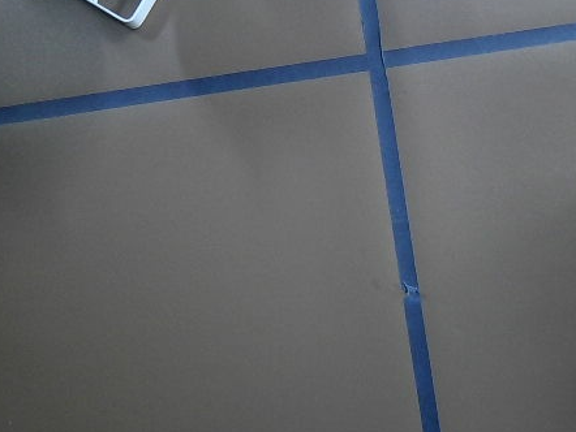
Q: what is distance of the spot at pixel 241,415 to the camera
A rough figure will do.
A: 35 cm
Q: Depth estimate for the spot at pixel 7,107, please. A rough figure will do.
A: 34 cm
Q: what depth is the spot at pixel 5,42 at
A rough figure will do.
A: 34 cm
